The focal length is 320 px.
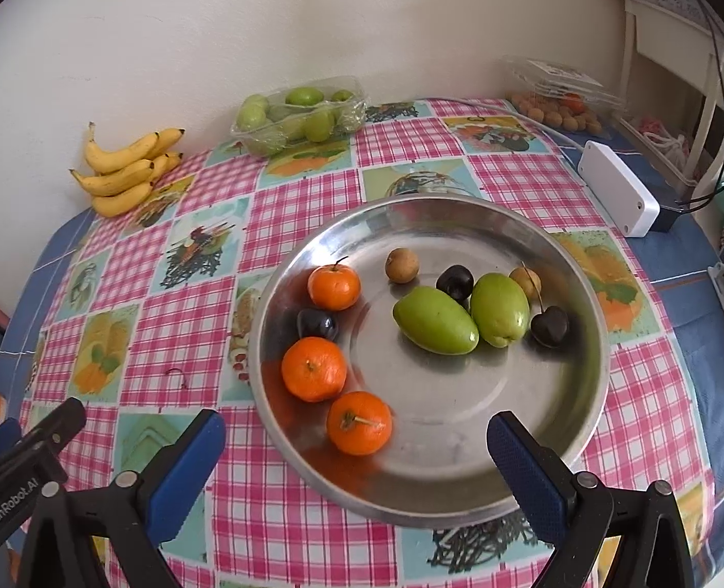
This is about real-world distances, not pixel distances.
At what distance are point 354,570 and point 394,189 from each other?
32.4cm

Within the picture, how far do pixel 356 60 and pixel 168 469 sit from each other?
0.54 metres

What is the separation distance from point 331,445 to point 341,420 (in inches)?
1.04

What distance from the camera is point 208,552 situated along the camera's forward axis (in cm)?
14.2

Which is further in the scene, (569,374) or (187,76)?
(187,76)

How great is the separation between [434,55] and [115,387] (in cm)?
61.4

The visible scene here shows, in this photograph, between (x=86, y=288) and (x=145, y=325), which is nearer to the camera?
(x=145, y=325)

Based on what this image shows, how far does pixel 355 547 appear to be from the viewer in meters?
0.14

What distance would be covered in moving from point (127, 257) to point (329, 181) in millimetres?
292

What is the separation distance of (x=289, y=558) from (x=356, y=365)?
5.50 inches

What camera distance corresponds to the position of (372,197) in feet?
1.01

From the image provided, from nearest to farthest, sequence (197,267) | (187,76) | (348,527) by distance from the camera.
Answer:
(348,527) < (197,267) < (187,76)

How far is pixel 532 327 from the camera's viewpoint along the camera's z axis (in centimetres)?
19.3

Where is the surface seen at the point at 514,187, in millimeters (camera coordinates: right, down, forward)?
(158, -113, 289)

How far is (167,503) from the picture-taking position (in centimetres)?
5.5

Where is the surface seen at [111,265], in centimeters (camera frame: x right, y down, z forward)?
(-35.5, -4.9, 34.6)

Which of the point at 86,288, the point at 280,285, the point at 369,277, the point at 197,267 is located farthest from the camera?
the point at 86,288

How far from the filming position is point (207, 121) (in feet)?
1.46

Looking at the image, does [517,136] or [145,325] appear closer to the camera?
[145,325]

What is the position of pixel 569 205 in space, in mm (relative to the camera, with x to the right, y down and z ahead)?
(214, -96, 268)

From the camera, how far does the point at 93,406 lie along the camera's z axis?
22.3cm

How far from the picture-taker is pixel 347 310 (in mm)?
237

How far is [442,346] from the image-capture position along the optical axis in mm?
183
